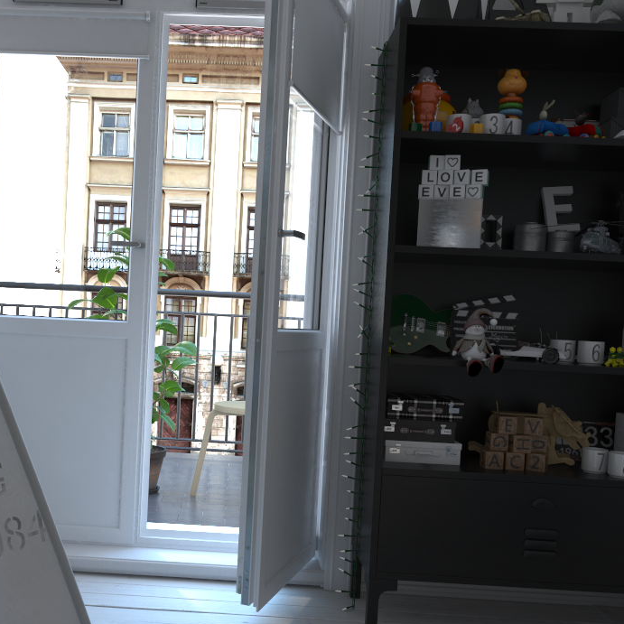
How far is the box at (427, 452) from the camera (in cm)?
235.8
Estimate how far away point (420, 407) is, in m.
2.324
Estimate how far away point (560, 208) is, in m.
2.407
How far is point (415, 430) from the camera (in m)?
2.326
